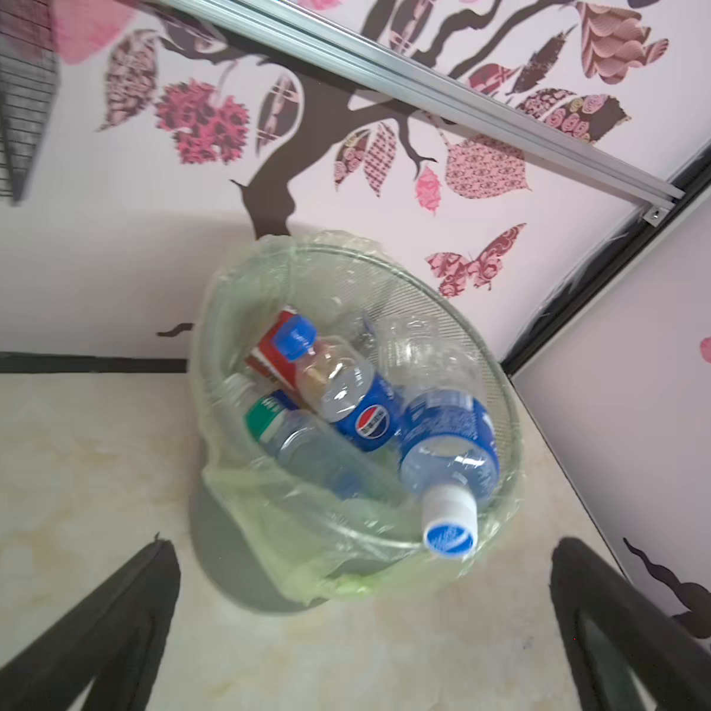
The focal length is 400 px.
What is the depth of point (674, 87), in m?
0.524
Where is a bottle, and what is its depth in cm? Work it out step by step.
Pixel: (340, 386)
Edges: (313, 409), (359, 354)
Apparent size = √((359 - 313)² + (409 - 354)²) = 72 px
True size ≈ 5.2 cm
Distance = focal length · true size / apparent size = 400 · 5.2 / 72 = 28.9 cm
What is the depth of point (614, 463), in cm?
75.2
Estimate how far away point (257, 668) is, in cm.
38.6
